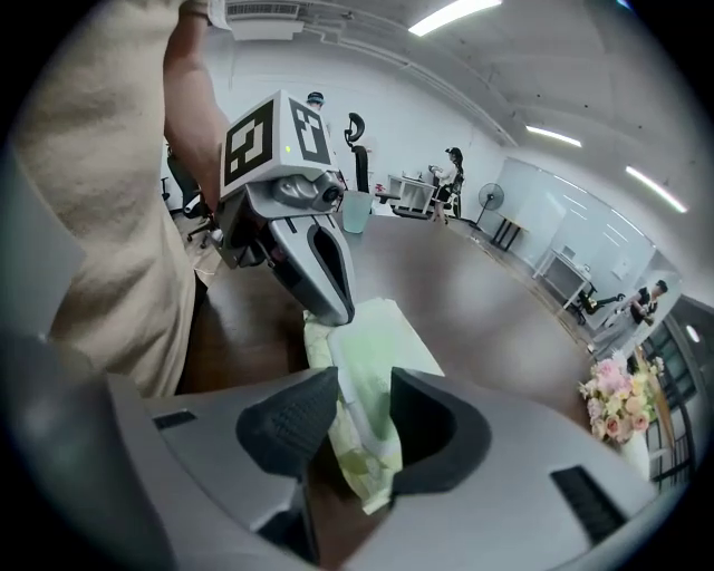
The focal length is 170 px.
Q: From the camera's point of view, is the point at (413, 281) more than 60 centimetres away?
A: no
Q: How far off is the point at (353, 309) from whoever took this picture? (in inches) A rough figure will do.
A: 6 inches
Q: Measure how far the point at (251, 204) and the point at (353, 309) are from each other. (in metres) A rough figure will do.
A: 0.11 metres
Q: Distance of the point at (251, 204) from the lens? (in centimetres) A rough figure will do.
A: 9 centimetres
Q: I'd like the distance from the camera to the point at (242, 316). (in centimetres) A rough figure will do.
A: 20 centimetres
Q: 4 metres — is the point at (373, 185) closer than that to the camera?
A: yes
